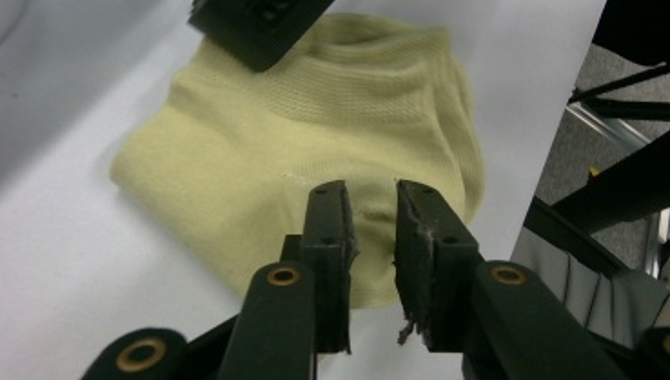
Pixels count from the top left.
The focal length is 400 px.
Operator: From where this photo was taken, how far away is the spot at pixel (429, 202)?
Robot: approximately 3 inches
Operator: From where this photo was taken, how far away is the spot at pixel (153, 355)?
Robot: approximately 2 inches
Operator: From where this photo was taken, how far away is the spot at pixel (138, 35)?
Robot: approximately 5 inches
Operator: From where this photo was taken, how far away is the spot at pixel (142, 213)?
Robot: approximately 5 inches
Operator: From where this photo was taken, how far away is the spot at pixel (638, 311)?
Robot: approximately 10 inches
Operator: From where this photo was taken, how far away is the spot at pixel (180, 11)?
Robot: approximately 5 inches
